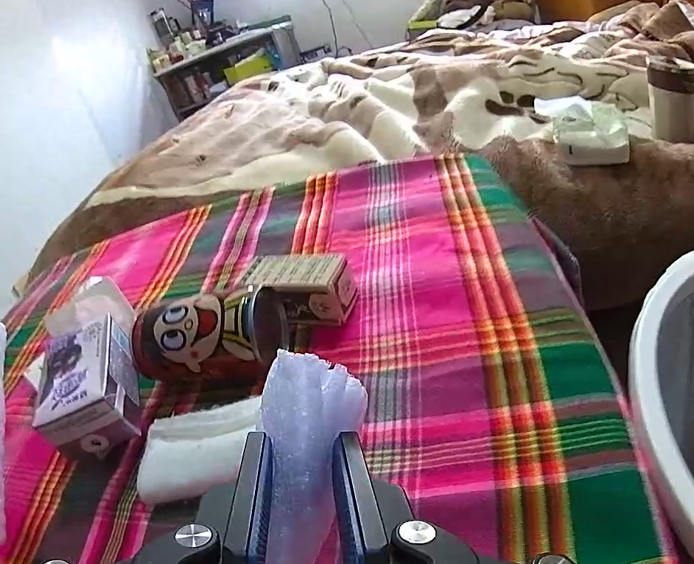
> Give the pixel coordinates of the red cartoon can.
196,341
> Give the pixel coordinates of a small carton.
85,393
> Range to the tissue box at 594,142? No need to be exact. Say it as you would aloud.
forty-nine centimetres
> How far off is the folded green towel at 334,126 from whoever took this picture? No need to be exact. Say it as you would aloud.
not in the image
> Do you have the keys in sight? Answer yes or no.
no
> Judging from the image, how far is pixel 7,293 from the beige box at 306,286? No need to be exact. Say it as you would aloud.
one hundred forty centimetres
